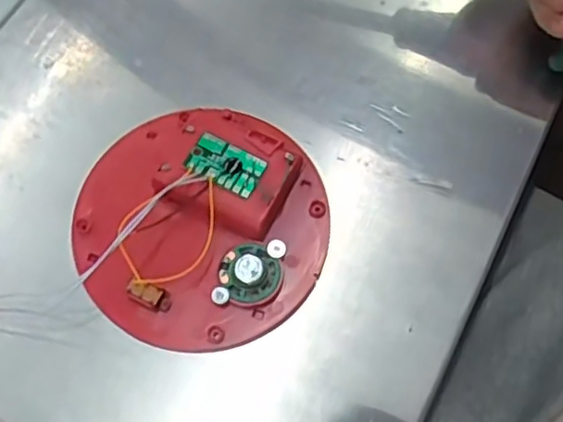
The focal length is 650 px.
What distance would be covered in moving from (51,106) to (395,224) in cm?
19.3

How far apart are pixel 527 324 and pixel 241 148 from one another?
0.265 metres

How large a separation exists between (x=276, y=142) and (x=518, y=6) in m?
0.186

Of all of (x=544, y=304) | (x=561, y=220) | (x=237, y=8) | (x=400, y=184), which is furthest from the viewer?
(x=561, y=220)

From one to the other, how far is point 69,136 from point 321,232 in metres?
0.142

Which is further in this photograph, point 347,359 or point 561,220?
point 561,220

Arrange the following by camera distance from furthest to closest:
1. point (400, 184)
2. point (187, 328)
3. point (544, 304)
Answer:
1. point (544, 304)
2. point (400, 184)
3. point (187, 328)

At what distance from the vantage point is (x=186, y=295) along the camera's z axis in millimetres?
306

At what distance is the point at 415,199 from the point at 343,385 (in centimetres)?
9.9

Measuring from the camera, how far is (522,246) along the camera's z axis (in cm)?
49.8

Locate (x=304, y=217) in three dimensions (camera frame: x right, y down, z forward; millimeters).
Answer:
(11, 3, 319)

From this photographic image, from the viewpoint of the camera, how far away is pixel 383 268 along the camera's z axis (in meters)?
0.311

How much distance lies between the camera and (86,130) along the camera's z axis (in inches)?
13.56

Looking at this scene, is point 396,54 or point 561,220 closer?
point 396,54

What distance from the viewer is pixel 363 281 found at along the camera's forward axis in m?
0.309

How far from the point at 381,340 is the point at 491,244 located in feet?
0.237

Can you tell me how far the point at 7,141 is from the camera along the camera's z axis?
0.345m

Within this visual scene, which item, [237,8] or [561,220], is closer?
[237,8]

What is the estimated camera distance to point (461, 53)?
0.366 metres

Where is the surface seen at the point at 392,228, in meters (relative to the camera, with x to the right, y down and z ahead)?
(0.055, 0.009, 0.319)

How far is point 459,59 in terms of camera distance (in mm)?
365

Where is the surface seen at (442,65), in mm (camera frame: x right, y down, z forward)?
(90, -82, 359)

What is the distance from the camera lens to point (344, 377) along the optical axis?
297 millimetres
